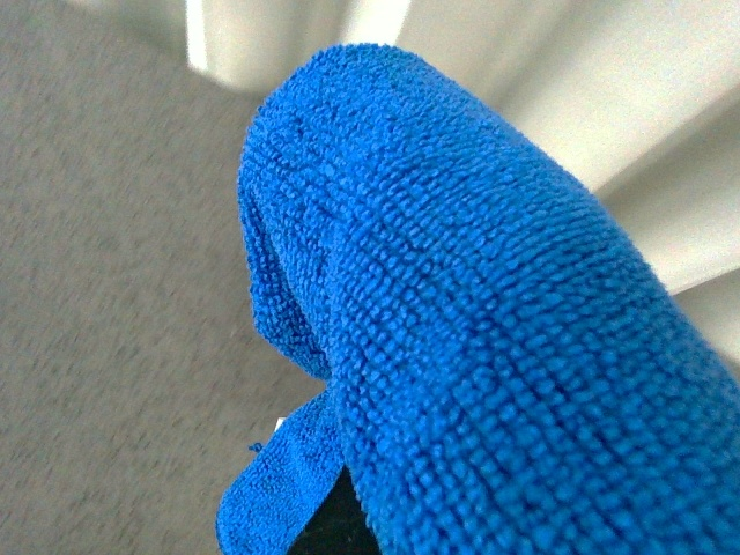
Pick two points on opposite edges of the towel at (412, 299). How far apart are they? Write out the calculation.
Real span ≈ 8.2 cm
Endpoints: (251, 299), (671, 299)
Apparent span = 671 - 251 = 420 px
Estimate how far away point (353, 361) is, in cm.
6.8
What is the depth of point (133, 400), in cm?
31.5
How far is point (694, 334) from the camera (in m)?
0.064
